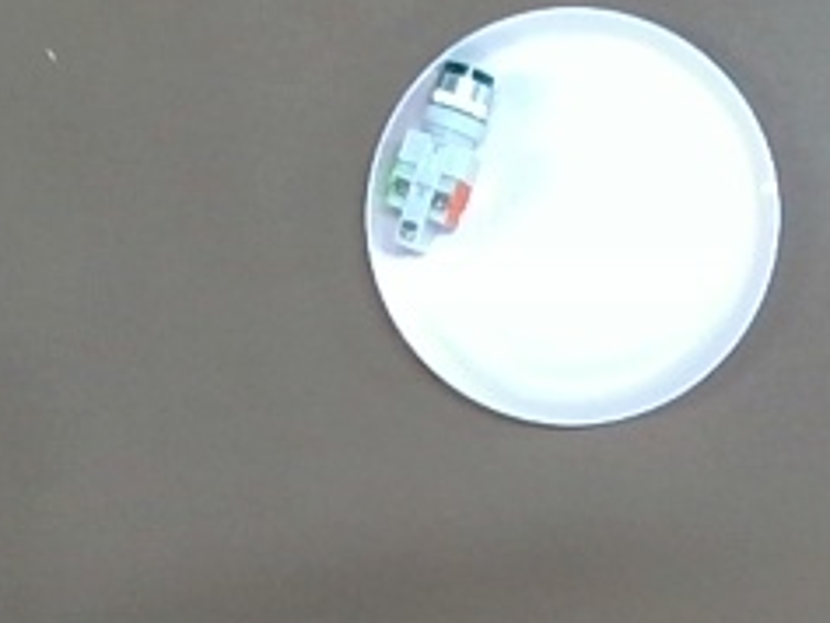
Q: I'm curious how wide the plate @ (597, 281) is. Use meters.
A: About 0.185 m
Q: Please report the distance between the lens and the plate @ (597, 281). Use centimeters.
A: About 62.3 cm
